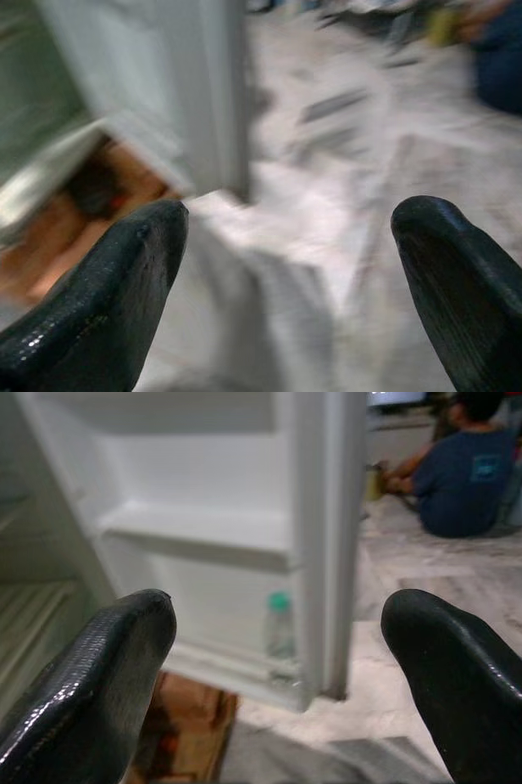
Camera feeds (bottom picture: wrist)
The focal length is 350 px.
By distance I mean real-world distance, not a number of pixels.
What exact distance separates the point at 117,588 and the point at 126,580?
2.5 cm

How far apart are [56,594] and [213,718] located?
1.591 feet

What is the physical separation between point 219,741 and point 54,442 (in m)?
0.726

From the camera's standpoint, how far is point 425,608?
8.7cm

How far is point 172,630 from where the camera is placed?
106mm

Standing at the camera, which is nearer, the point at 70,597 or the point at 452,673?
the point at 452,673

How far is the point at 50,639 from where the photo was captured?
0.596 metres

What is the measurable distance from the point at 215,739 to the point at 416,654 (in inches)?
34.53

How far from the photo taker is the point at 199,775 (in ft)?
2.701

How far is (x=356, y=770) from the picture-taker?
0.828 metres

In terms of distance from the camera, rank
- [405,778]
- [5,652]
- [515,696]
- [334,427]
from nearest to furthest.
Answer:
1. [515,696]
2. [334,427]
3. [5,652]
4. [405,778]

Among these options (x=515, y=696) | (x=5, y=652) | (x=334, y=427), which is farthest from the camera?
(x=5, y=652)

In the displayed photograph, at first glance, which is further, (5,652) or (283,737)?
(283,737)

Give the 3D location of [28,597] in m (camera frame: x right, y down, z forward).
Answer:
(-0.422, 0.016, 0.625)

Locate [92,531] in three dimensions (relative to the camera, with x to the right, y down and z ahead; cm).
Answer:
(-24.6, -8.2, 50.2)

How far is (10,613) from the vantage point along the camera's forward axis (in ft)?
1.960

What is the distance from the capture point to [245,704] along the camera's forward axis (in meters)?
0.972

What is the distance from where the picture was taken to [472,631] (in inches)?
2.87

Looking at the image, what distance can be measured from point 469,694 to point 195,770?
0.899m

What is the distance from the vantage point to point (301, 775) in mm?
829

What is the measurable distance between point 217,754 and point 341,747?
307 millimetres

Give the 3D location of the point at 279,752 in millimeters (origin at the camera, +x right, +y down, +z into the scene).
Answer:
(46, 413, 871)

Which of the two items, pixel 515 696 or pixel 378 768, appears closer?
pixel 515 696
